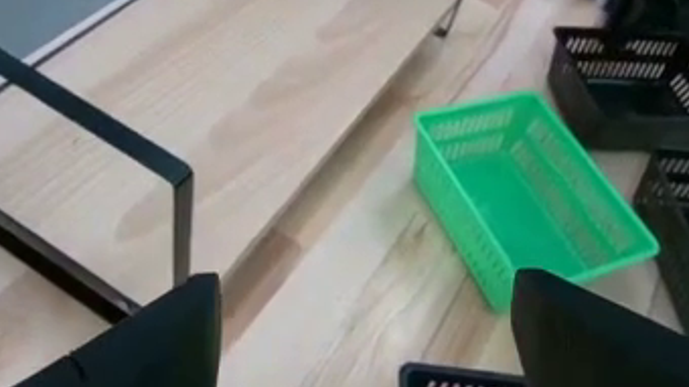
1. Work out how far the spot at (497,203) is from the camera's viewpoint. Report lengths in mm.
I'd estimate 516 millimeters.
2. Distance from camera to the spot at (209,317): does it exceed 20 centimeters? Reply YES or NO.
NO
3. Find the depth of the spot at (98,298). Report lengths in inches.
15.6 inches, roughly.
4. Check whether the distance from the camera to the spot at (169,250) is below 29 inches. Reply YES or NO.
YES
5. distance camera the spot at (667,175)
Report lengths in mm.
532 millimeters, roughly.
